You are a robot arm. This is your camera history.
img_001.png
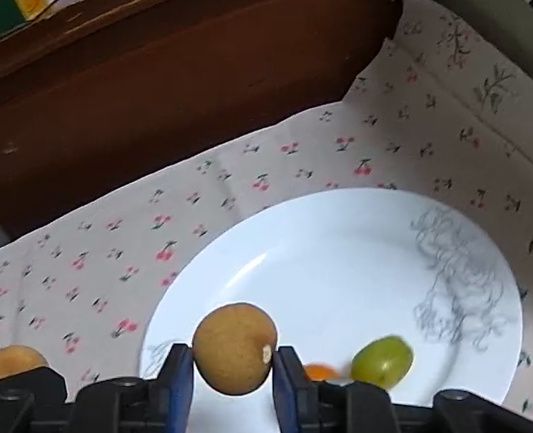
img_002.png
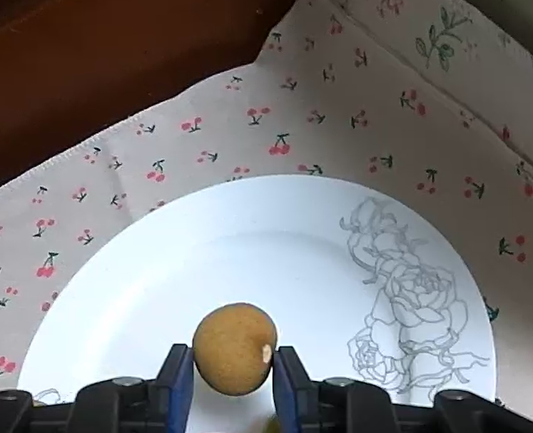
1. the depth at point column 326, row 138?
Its depth is about 296mm.
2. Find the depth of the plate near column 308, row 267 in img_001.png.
315mm.
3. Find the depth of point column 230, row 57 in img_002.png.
371mm.
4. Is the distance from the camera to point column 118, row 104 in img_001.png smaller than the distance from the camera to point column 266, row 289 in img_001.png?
no
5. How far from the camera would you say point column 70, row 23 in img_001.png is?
Somewhere near 374mm.
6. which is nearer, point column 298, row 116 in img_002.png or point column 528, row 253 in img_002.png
Point column 528, row 253 in img_002.png is closer to the camera.
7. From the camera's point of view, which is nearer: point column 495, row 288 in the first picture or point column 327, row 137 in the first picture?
Point column 495, row 288 in the first picture is closest.
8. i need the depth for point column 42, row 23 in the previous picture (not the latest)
Somewhere near 370mm.
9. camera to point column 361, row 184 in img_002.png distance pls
Maybe 267mm.
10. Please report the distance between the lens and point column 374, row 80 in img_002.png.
Around 274mm.
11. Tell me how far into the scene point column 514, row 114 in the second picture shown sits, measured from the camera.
That's 191mm.
